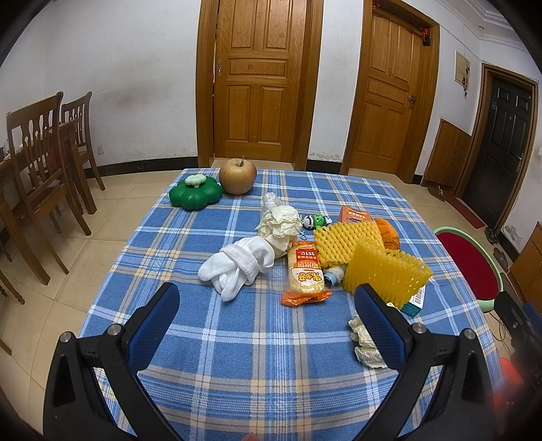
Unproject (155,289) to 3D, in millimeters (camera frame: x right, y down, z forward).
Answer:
(-129, 74, 205)

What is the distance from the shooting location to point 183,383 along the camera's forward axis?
0.129 m

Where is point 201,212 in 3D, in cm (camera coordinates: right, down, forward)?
(-11.2, -2.0, 33.3)

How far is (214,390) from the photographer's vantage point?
128 millimetres

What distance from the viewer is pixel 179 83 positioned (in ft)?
4.292

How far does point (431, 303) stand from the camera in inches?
7.92

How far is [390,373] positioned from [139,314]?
0.216m

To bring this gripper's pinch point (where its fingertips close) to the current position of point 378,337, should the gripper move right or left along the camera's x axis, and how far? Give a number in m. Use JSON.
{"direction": "right", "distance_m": 0.049}

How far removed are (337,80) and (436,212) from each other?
1.541m

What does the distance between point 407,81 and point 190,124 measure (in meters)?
2.266

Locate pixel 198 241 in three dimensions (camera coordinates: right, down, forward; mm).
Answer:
(-97, 24, 276)

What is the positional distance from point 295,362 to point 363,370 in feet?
0.222

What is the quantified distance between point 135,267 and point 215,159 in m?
1.974

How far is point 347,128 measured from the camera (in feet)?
5.400

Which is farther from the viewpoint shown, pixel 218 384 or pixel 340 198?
pixel 340 198

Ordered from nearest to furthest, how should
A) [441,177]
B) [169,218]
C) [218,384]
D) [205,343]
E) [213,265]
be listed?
[218,384] → [205,343] → [213,265] → [169,218] → [441,177]

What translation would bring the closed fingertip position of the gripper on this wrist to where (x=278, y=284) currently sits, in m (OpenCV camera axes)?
(0.012, 0.033, 0.098)

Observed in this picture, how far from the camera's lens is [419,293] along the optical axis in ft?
0.638

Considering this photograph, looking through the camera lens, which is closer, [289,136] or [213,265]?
[213,265]

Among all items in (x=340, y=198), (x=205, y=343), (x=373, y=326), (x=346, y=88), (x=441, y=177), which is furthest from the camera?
(x=441, y=177)

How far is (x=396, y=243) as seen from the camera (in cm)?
22.4

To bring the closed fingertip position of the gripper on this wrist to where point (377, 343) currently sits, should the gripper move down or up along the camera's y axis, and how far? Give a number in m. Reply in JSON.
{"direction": "down", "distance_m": 0.019}

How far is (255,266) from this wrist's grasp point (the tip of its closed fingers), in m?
0.087

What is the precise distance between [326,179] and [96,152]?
91.47 inches

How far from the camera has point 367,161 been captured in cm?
206.7

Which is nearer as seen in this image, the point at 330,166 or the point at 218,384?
the point at 218,384

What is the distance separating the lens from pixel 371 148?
1973 millimetres
